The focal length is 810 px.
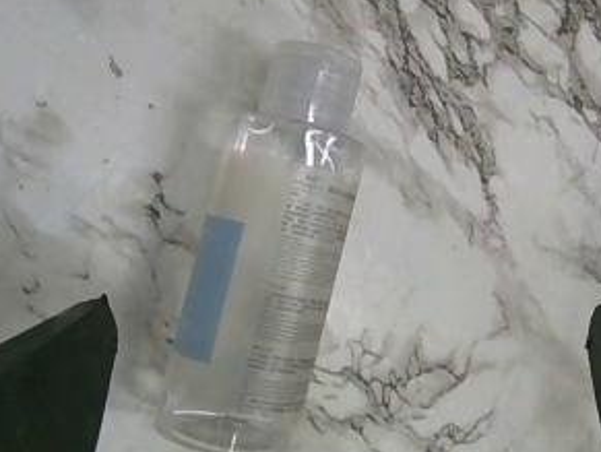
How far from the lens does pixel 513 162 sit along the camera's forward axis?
31.6 cm

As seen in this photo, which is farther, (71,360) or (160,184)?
(160,184)

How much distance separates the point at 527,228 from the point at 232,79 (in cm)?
14.3

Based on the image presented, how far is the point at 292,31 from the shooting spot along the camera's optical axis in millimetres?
260

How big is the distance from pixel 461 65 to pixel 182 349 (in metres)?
0.149

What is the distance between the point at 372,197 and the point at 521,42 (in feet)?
0.302

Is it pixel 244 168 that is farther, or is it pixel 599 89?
pixel 599 89

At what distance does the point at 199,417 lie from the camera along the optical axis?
22.1 centimetres

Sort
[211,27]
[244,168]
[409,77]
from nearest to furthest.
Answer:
[244,168] < [211,27] < [409,77]

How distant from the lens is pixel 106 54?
9.10 inches

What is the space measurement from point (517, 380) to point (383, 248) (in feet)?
0.307

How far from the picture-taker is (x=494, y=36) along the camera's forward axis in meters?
0.304

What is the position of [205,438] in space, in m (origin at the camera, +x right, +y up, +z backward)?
(-0.025, -0.057, -0.221)

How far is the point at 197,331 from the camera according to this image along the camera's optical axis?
0.224 meters

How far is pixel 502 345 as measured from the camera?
1.061ft

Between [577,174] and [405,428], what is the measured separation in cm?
13.0

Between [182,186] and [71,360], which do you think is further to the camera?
[182,186]

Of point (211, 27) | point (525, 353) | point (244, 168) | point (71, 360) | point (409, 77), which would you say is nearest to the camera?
point (71, 360)

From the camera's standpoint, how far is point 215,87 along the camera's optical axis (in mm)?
249

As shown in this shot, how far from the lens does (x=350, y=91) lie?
0.236m

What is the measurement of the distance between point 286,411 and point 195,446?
0.026 metres

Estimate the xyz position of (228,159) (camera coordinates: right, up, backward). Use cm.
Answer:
(-2.0, 1.9, -23.0)

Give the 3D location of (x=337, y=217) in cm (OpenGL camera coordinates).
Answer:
(1.1, 0.2, -22.9)
